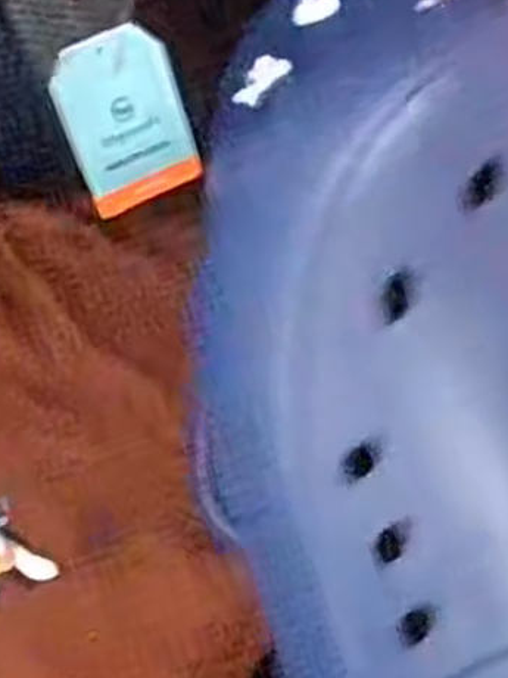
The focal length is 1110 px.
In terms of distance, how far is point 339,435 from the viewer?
0.282 meters

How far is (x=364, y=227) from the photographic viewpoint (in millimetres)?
277

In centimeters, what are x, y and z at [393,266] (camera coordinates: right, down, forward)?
(3.5, -1.8, 27.5)

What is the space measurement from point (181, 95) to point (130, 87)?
2.5cm

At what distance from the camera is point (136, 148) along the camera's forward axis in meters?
0.495

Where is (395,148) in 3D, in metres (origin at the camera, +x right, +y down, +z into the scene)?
(0.035, -0.047, 0.275)

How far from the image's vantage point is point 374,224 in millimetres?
277

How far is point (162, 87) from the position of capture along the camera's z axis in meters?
0.487

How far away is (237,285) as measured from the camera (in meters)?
0.297

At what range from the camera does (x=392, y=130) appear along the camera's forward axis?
0.275 m

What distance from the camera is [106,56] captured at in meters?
0.472

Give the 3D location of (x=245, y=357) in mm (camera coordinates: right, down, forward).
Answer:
(-2, 5, 299)

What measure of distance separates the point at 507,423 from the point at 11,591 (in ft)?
0.882

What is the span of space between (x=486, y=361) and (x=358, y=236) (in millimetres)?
45

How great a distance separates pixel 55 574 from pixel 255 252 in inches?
8.97

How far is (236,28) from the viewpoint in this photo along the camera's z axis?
0.521 m

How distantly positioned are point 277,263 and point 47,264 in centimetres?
26.3
